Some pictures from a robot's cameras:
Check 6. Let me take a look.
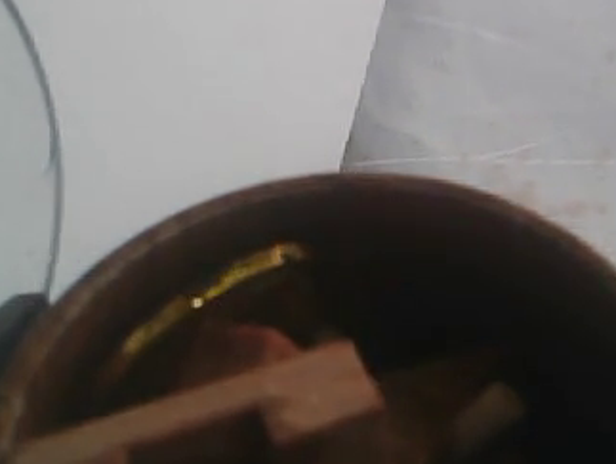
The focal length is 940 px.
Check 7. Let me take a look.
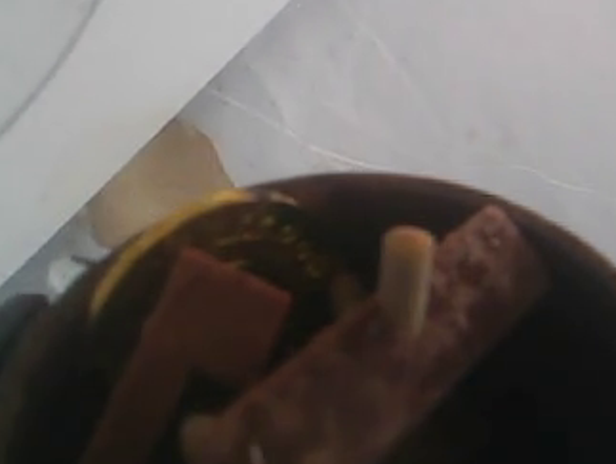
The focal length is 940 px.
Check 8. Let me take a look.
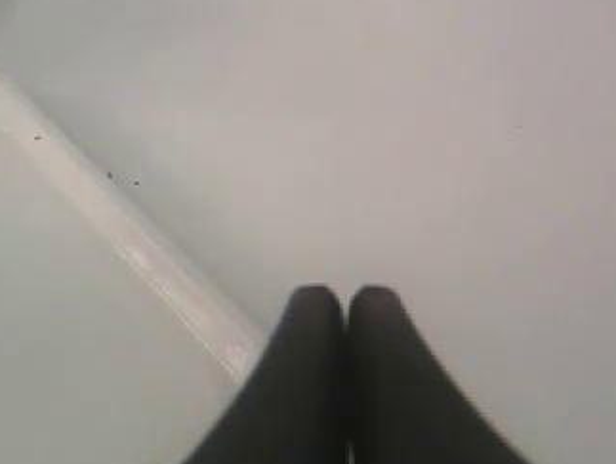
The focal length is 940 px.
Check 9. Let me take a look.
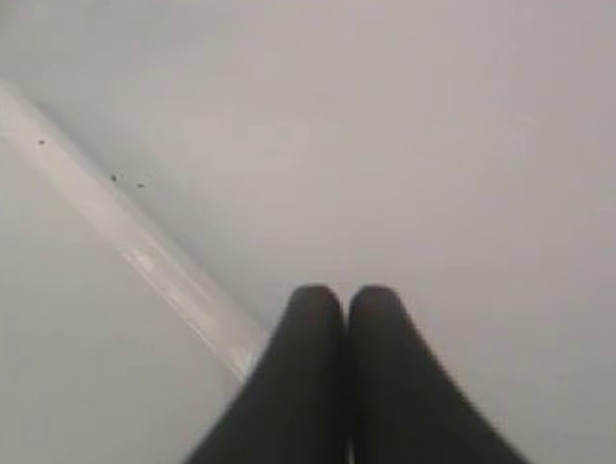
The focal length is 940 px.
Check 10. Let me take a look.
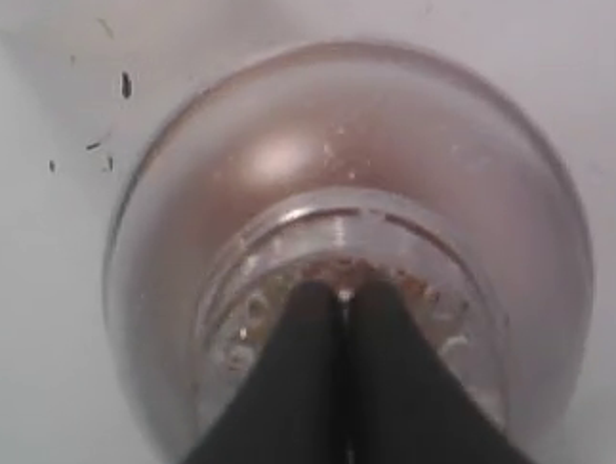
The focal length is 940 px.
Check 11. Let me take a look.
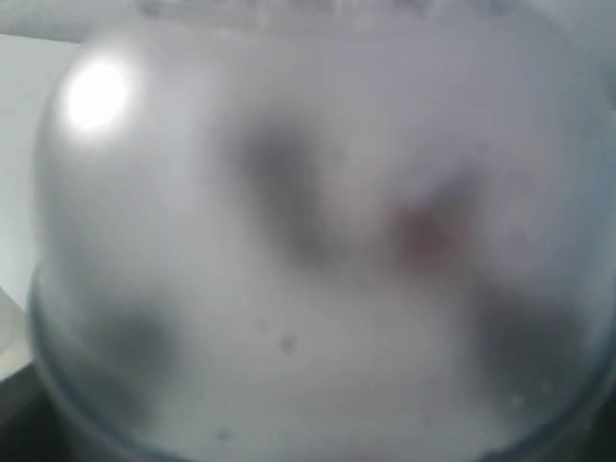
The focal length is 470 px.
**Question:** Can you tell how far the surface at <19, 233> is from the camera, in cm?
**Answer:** About 50.3 cm from the camera.

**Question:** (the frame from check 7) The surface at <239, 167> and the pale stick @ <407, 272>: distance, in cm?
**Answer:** Approximately 63.8 cm.

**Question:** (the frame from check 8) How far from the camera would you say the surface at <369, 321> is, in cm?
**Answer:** That's 10.8 cm.

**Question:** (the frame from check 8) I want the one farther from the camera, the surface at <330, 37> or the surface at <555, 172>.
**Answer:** My answer is the surface at <330, 37>.

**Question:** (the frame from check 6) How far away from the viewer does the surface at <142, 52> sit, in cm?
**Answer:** The camera is 45.4 cm from the surface at <142, 52>.

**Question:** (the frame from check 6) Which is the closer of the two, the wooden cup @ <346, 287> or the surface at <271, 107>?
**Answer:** The wooden cup @ <346, 287>, by the look of it.

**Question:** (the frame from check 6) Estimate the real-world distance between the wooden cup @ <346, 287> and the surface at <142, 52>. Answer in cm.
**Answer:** approx 34.9 cm

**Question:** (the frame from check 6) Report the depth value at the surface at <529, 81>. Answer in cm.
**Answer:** About 75.6 cm.

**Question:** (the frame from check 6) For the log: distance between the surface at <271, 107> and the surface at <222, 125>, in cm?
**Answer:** ~6.8 cm

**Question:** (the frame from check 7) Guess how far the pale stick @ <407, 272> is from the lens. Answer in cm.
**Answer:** Roughly 10.5 cm.

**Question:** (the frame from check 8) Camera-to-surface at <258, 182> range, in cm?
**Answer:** The depth is 37.9 cm.

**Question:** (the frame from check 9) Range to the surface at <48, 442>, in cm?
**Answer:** About 28.9 cm.

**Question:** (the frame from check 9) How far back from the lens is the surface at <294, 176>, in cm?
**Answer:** The camera is 38.3 cm from the surface at <294, 176>.

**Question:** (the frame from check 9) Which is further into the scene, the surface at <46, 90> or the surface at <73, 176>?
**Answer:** It would be the surface at <46, 90>.

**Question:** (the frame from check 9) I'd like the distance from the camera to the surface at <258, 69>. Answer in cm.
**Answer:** The depth is 44.4 cm.

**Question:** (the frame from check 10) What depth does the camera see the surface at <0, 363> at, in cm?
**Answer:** I'd say 32.0 cm.

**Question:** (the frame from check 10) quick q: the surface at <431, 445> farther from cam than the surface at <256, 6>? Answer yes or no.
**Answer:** No

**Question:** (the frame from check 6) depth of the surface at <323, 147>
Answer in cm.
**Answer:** Roughly 67.8 cm from the viewpoint.

